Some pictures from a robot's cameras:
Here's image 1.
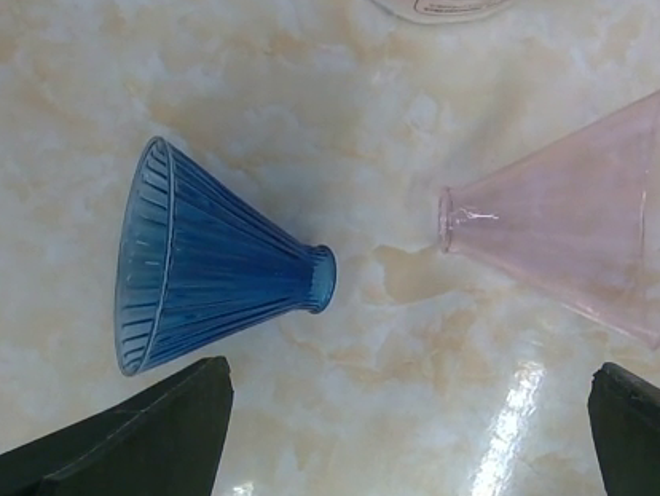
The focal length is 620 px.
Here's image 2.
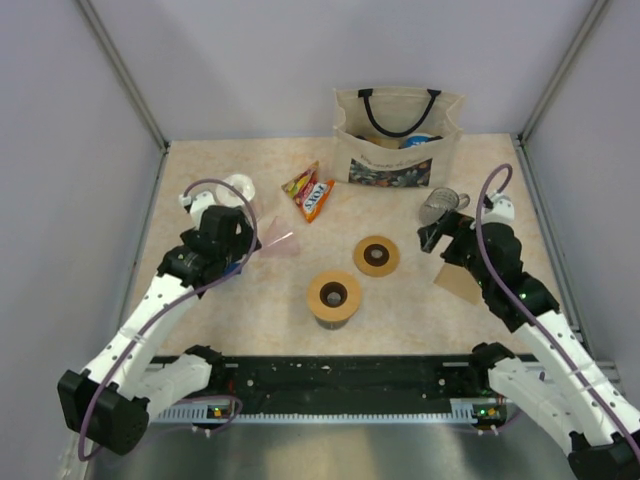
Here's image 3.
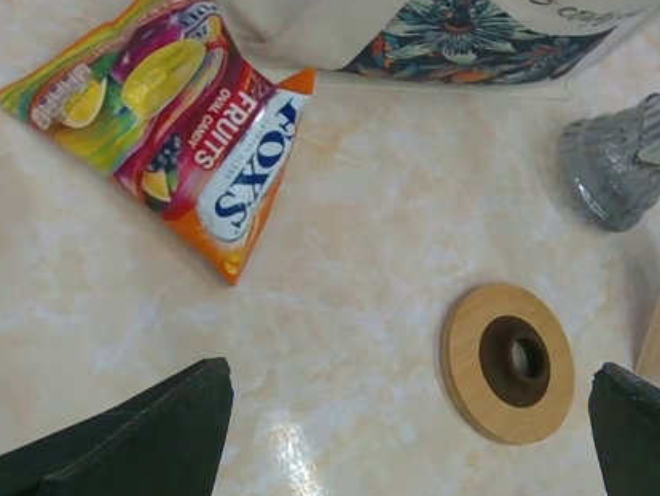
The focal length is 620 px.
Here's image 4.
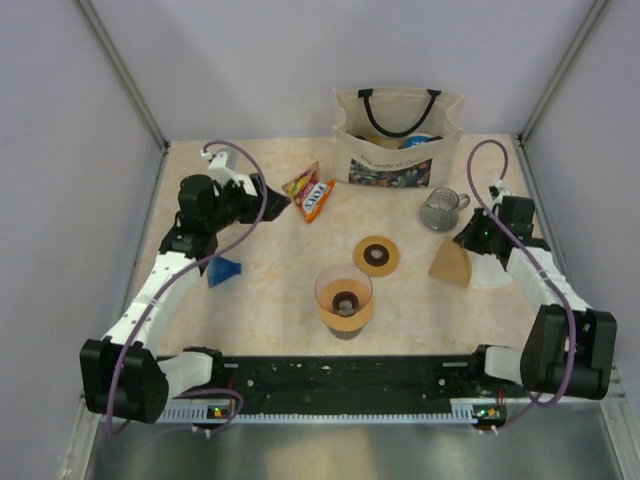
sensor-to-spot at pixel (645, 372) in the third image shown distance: 50 centimeters
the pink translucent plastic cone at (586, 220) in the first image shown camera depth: 31 centimeters
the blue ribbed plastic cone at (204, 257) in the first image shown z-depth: 23 centimeters
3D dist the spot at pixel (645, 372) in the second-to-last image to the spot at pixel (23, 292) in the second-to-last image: 47 centimeters
